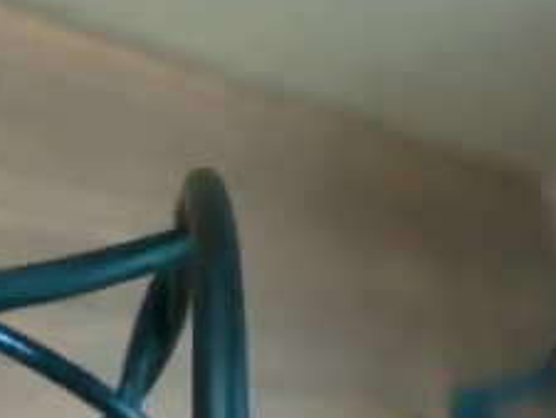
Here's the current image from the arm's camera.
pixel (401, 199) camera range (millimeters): 832
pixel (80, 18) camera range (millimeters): 615
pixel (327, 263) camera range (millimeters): 710
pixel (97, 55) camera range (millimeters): 625
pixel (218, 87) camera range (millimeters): 706
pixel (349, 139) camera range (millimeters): 808
